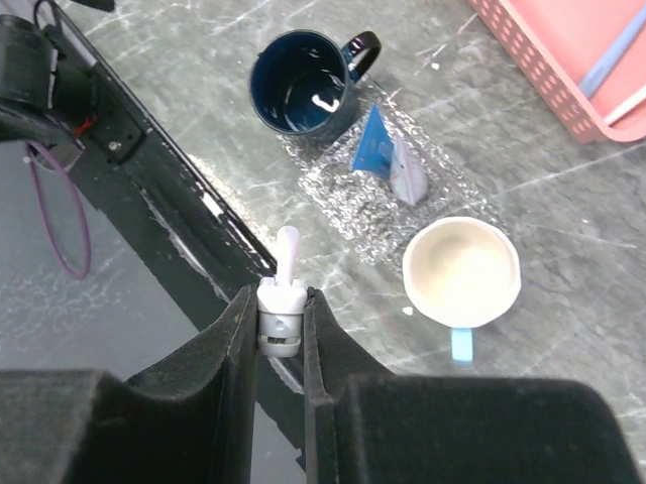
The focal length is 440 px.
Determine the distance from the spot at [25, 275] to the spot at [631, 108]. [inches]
Roughly 27.5 inches
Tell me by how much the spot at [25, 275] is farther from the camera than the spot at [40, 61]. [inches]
Roughly 5.9 inches
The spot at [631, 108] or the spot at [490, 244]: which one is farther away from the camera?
The spot at [631, 108]
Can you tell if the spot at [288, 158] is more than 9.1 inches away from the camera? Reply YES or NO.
YES
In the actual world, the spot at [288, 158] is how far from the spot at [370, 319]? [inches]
Roughly 7.6 inches
